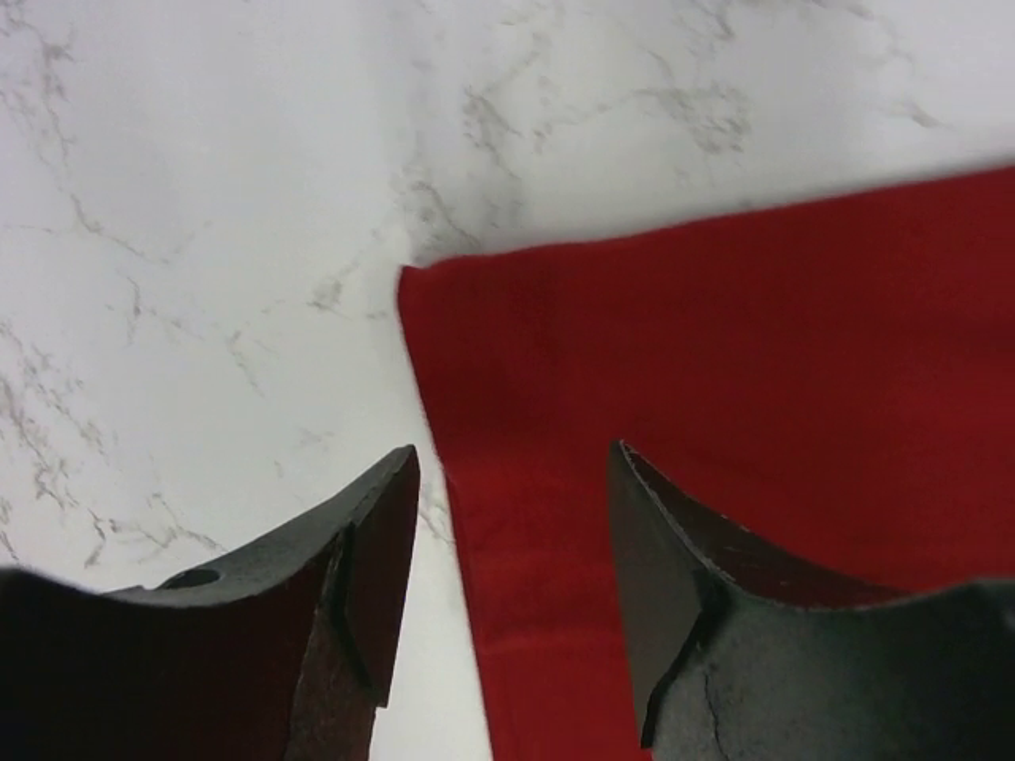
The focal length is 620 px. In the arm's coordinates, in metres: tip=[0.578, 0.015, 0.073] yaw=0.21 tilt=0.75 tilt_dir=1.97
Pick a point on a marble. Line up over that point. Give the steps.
Marble: pixel (227, 170)
Going straight down, the gripper lands at: (539, 417)
Gap right in the picture ≈ -0.101 m
Gap up in the picture ≈ 0.080 m
Picture right, in the arm's axes = (cos(yaw), sin(yaw)) = (cos(0.21), sin(0.21)) = (0.978, 0.208)
Picture up, in the arm's axes = (-sin(yaw), cos(yaw)) = (-0.208, 0.978)
Move = gap right * picture right + gap up * picture up = -0.101 * (0.978, 0.208) + 0.080 * (-0.208, 0.978) = (-0.115, 0.057) m
Target = tip + move = (0.578, 0.015) + (-0.115, 0.057) = (0.463, 0.072) m
Distance to move = sqrt((-0.115)^2 + 0.057^2) = 0.128 m
Lined up before moving (within 0.02 m)? 0.128 >= 0.02, so no
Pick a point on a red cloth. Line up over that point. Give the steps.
Red cloth: pixel (809, 360)
Going straight down, the gripper lands at: (539, 417)
Gap right in the picture ≈ 0.081 m
Gap up in the picture ≈ 0.019 m
Picture right, in the arm's axes = (cos(yaw), sin(yaw)) = (cos(0.21), sin(0.21)) = (0.978, 0.208)
Picture up, in the arm's axes = (-sin(yaw), cos(yaw)) = (-0.208, 0.978)
Move = gap right * picture right + gap up * picture up = 0.081 * (0.978, 0.208) + 0.019 * (-0.208, 0.978) = (0.075, 0.035) m
Target = tip + move = (0.578, 0.015) + (0.075, 0.035) = (0.653, 0.050) m
Distance to move = sqrt(0.075^2 + 0.035^2) = 0.083 m
Lined up before moving (within 0.02 m)? 0.083 >= 0.02, so no
